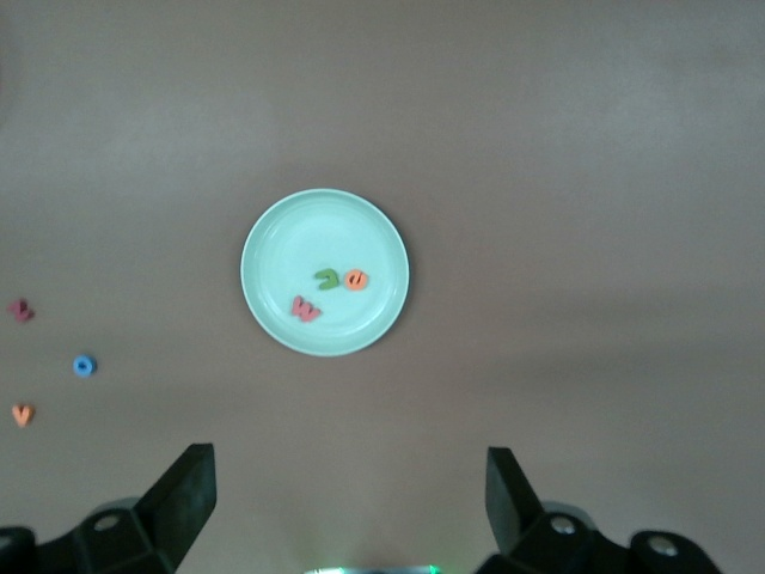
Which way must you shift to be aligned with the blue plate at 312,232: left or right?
Left.
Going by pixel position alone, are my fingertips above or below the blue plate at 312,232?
Below.
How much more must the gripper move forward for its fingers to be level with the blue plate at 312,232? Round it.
About 0.40 meters.
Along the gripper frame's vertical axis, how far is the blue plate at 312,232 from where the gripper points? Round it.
0.08 meters up.
